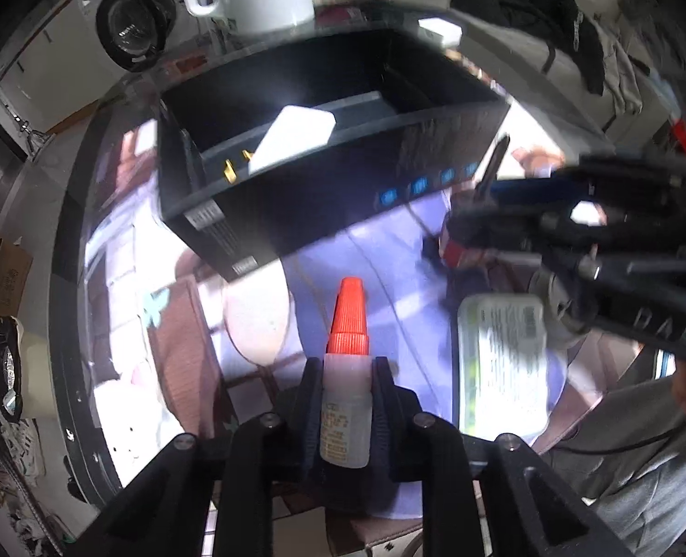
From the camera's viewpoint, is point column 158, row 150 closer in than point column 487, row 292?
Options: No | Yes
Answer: Yes
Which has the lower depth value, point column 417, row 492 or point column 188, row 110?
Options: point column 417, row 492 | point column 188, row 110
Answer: point column 417, row 492
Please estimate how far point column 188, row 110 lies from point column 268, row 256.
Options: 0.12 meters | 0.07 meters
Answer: 0.12 meters
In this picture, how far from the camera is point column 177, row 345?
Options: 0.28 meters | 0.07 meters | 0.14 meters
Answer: 0.14 meters
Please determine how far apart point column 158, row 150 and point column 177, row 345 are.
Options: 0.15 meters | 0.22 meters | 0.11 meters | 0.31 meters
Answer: 0.11 meters
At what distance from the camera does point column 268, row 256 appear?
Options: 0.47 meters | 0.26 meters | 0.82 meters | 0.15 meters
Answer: 0.15 meters
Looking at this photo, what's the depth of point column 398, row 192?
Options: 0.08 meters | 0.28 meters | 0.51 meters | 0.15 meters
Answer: 0.15 meters
